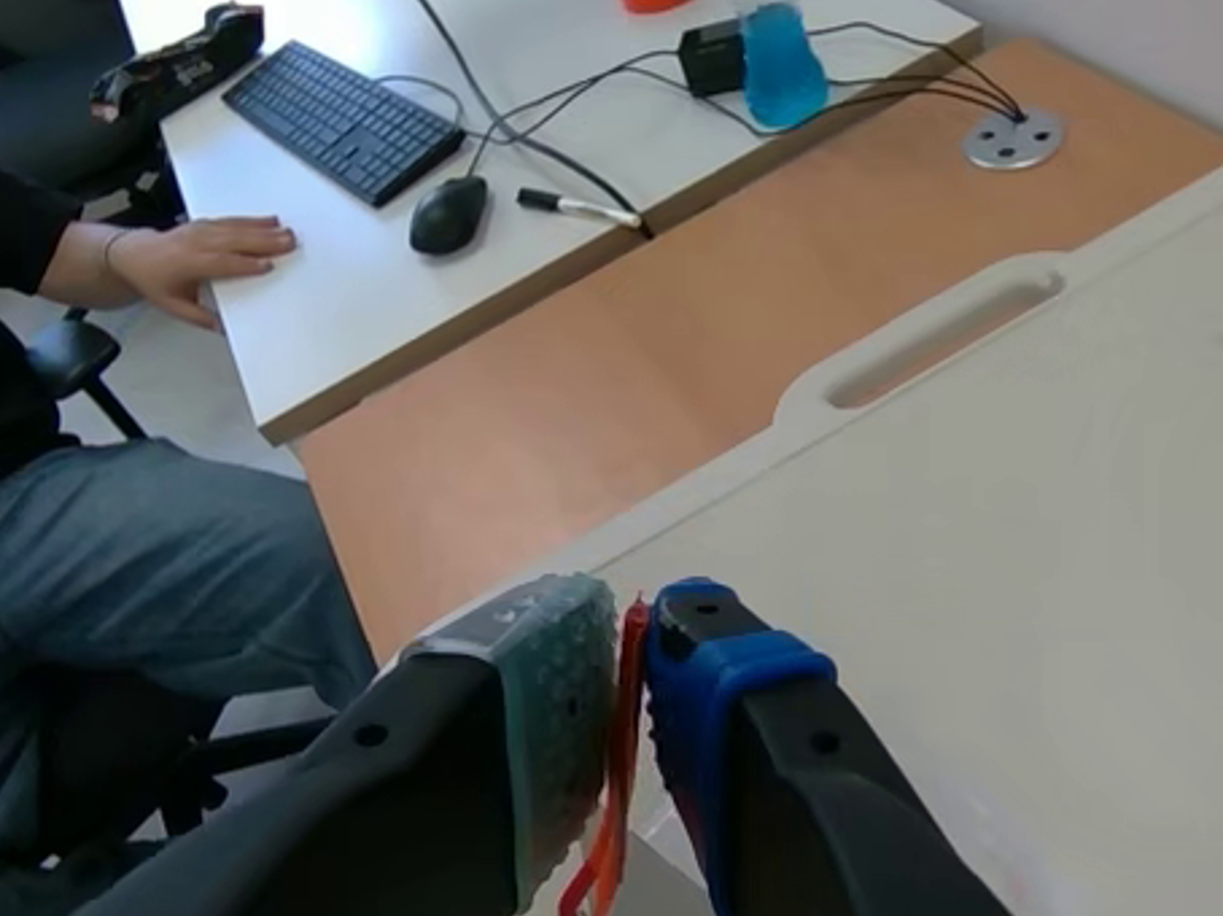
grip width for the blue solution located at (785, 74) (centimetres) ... 6
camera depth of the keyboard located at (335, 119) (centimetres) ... 107
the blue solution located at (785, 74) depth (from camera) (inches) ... 34
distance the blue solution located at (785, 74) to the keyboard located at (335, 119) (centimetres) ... 50
